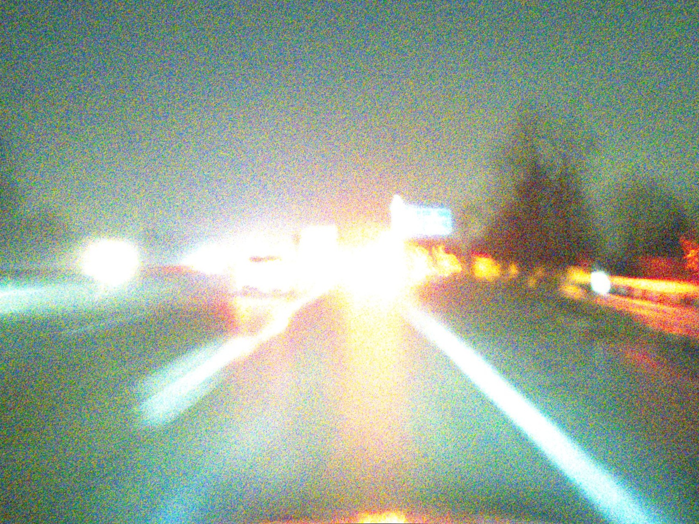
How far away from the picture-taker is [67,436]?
20.6 ft

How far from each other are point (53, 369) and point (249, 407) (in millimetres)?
3780

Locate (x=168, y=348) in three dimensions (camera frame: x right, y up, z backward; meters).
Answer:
(-3.06, -1.40, -12.08)

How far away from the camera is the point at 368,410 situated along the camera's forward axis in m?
7.26

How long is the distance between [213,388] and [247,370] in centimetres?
121

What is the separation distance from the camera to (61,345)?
12.3 meters

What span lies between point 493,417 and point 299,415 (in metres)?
1.92

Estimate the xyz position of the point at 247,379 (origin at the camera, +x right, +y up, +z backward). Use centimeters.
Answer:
(-132, -145, -917)

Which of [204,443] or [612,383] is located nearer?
[204,443]

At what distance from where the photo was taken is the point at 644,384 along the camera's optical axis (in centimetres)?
890

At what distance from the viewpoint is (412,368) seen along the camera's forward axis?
10.0 metres

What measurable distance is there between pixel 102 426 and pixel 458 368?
205 inches

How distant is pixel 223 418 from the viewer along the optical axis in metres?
6.89

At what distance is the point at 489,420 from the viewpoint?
688 centimetres

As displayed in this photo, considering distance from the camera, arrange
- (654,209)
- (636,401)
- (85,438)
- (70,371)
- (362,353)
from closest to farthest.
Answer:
(85,438), (636,401), (70,371), (362,353), (654,209)

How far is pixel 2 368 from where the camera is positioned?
9.75 m

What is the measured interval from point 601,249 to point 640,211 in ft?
9.64

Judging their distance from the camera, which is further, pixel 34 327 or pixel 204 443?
pixel 34 327

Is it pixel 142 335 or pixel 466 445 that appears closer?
pixel 466 445

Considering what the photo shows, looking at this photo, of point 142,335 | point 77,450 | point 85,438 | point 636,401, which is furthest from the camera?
point 142,335

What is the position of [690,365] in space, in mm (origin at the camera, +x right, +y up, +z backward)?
(5218, -1511, -10592)

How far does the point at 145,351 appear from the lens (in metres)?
11.8

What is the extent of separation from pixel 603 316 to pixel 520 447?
45.2 ft
